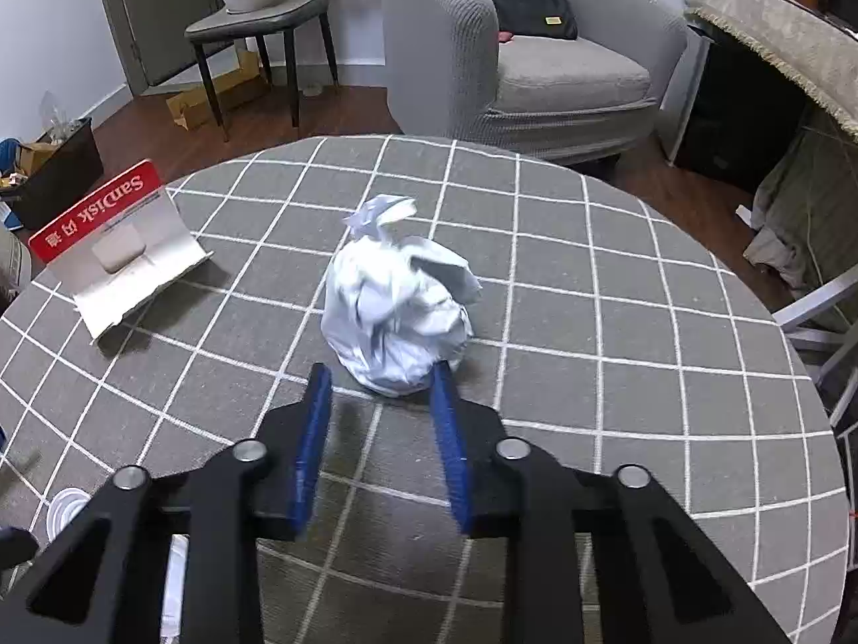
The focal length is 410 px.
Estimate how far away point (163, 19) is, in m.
1.82
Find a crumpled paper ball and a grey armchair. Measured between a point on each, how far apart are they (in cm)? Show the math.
Crumpled paper ball: at (397, 296), depth ≈ 11.3 cm
Grey armchair: at (570, 75), depth ≈ 74.0 cm
Gap in the image plane ≈ 58.1 cm
Depth gap = 74.0 − 11.3 = 62.7 cm
Total distance = √(gap in the image plane² + depth gap²) = √(58.1² + 62.7²) = 85.5 cm
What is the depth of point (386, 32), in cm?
96.6
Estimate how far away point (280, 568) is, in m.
0.10
